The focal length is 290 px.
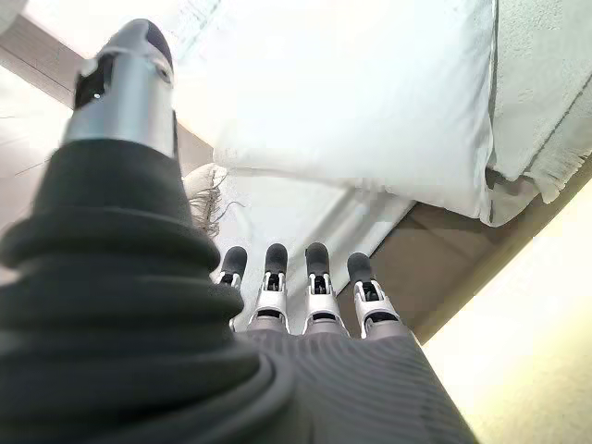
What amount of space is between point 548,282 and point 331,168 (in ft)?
1.427

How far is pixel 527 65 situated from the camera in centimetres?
46.7

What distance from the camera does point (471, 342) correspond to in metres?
0.522

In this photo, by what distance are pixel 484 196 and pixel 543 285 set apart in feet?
0.715

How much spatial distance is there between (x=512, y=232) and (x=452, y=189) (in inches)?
4.98

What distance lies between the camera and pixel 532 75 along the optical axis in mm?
466

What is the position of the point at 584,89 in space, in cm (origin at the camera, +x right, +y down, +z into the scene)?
(45.1, -16.7, 43.2)

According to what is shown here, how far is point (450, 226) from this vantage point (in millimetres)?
562

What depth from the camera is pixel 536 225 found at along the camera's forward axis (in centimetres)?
47.2

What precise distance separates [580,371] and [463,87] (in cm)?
51.9

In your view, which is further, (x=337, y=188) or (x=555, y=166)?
(x=337, y=188)

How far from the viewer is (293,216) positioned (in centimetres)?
73.8

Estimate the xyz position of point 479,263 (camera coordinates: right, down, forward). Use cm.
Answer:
(35.1, 10.4, 51.0)

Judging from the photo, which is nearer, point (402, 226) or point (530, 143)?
point (530, 143)

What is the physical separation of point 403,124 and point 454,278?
292mm

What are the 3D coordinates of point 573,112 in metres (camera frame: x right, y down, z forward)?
(0.437, -0.133, 0.435)

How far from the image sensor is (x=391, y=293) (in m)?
0.595

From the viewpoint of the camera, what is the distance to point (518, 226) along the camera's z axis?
0.487m

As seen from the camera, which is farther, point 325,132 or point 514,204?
point 325,132

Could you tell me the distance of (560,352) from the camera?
0.526 meters

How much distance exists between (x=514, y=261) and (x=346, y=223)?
27.8cm
